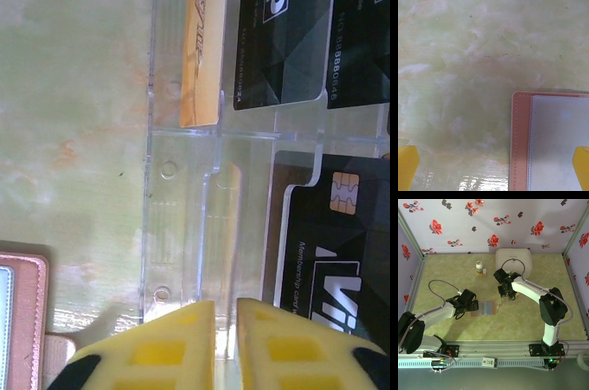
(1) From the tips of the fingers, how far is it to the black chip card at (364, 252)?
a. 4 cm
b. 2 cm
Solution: a.
